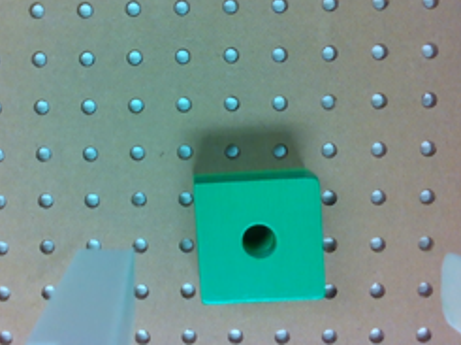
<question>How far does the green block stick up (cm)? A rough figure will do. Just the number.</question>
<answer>3</answer>
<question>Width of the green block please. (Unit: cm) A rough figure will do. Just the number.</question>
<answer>6</answer>
